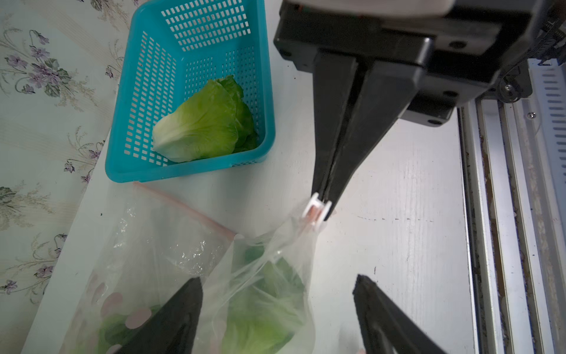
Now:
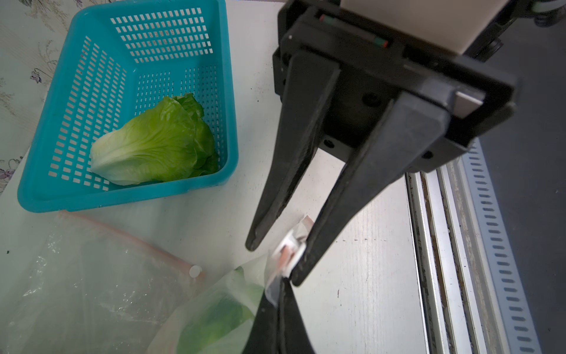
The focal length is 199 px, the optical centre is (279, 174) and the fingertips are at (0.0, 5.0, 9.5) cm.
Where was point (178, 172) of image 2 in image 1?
[222, 149]
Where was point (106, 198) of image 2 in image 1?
[166, 172]
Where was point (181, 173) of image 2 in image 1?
[225, 150]
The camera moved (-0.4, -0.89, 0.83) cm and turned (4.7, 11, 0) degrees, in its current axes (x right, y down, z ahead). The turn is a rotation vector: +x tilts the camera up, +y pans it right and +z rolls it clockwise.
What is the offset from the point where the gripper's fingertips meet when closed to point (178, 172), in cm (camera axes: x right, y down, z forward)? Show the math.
Same point in image 1: (222, 149)
Lens distortion: small
Without the rotation = (222, 149) rotated by (-4.7, -11, 0) degrees = (178, 164)
Shift in y = 164 - 172 = -8 px, too small to triangulate
Depth: about 27.8 cm
Right of the camera = (x - centre x) * depth / focal length = (178 - 279) * 27.8 / 199 = -14.1 cm
Down from the camera = (y - centre y) * depth / focal length = (172 - 174) * 27.8 / 199 = -0.3 cm
From the fingertips = (right, down, depth) - fingertips = (-14.1, -0.3, 27.8) - (0.0, 5.0, 9.5) = (-14.1, -5.3, 18.3) cm
Between the fingers? no
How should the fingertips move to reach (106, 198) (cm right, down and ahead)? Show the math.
Same point in image 1: (166, 172)
Lens distortion: small, but non-square pixels can throw off triangulation
Depth: about 23.1 cm
Right of the camera = (x - centre x) * depth / focal length = (106 - 279) * 23.1 / 199 = -20.1 cm
Down from the camera = (y - centre y) * depth / focal length = (198 - 174) * 23.1 / 199 = 2.8 cm
From the fingertips = (right, down, depth) - fingertips = (-20.1, 2.8, 23.1) - (0.0, 5.0, 9.5) = (-20.1, -2.2, 13.6) cm
Between the fingers? no
